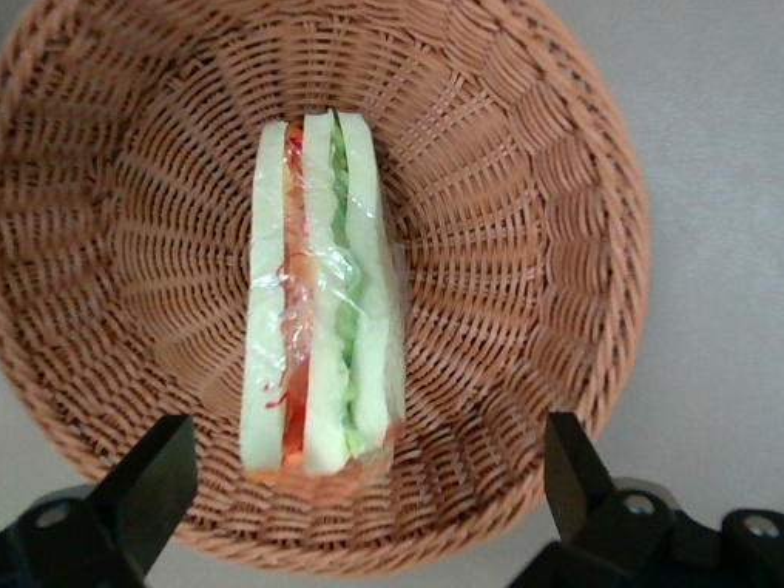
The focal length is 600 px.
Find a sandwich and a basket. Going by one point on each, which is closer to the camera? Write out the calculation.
Sandwich: at (320, 294), depth ≈ 21.3 cm
Basket: at (531, 158), depth ≈ 27.1 cm
Comparison: 21.3 < 27.1
Closer: sandwich
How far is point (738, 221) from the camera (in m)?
0.276
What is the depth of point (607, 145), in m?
0.224
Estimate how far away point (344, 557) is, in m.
0.271
